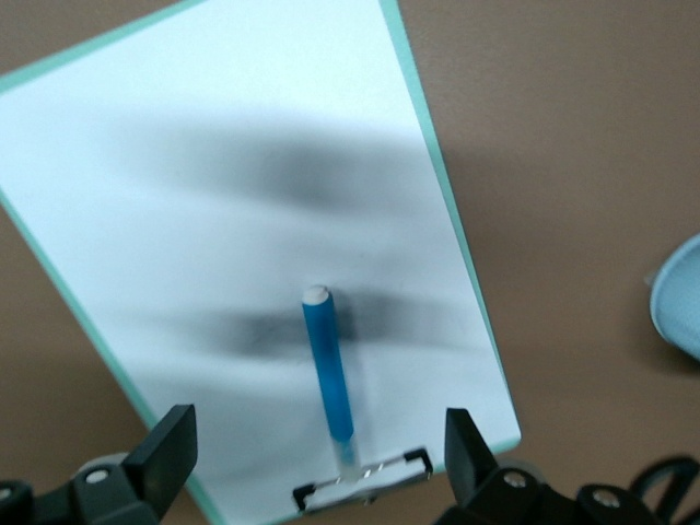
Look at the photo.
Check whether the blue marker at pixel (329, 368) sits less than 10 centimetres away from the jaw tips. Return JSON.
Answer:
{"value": true}
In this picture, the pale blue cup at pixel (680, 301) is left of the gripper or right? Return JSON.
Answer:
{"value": "right"}
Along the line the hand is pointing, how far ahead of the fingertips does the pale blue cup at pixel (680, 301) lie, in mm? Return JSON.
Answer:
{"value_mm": 71}
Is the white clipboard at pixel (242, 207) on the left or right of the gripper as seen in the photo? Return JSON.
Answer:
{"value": "left"}
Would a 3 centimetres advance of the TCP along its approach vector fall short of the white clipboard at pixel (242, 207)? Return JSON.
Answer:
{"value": true}
